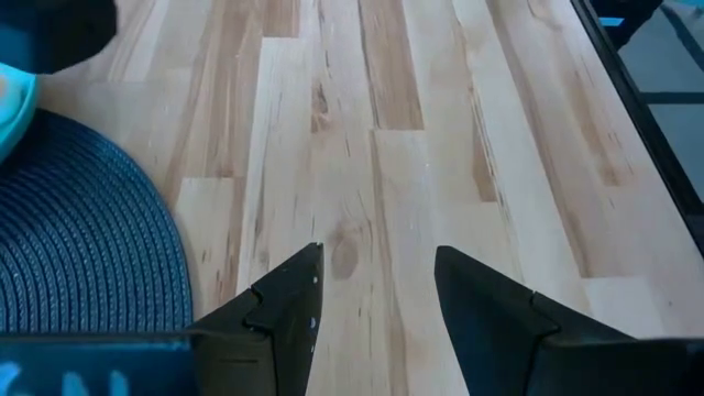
How far ahead of the fingertips is the teal plate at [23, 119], measured along the gripper's pointing direction?

~148mm

How should I move — left/right, up/down — so the gripper aims at the teal plate?

236mm to the left, 26mm up

